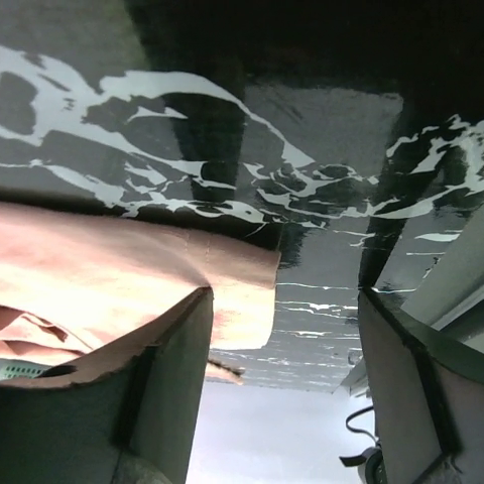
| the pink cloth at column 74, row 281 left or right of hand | Left |
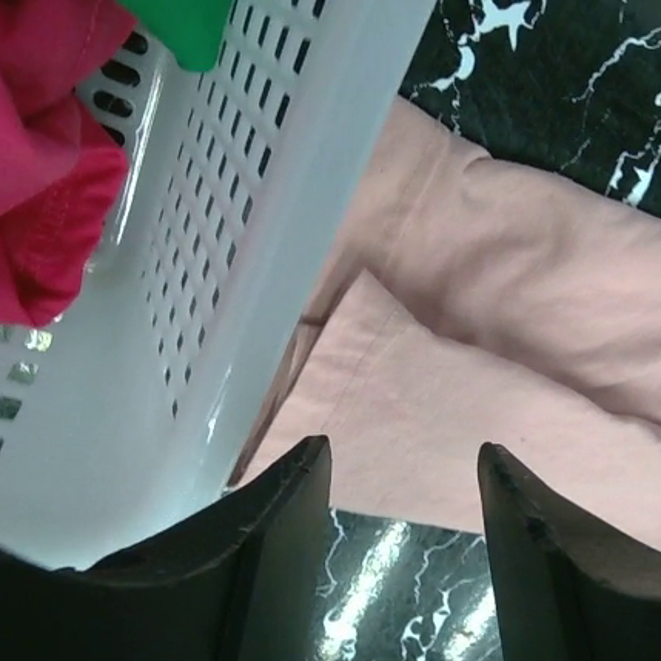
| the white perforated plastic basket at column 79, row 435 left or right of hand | Left |
